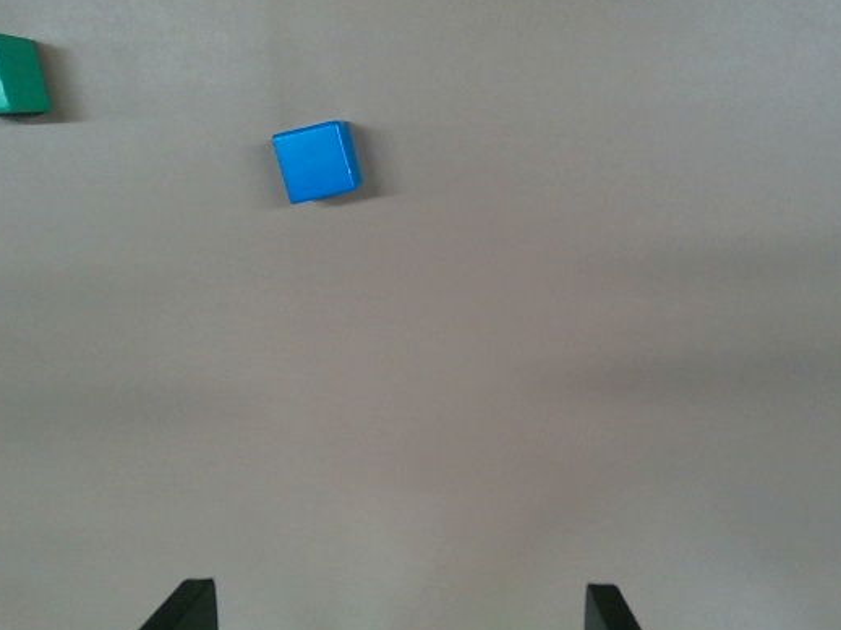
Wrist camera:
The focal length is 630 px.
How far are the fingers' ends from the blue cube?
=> 36.9 centimeters
